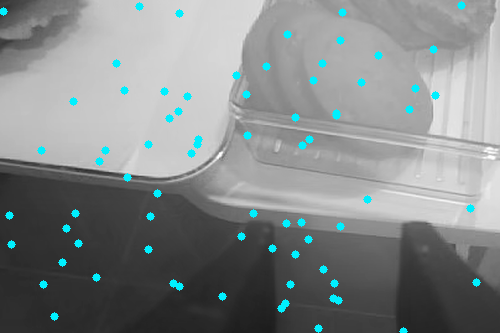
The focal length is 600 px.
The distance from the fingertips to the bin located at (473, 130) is 22.4 cm.
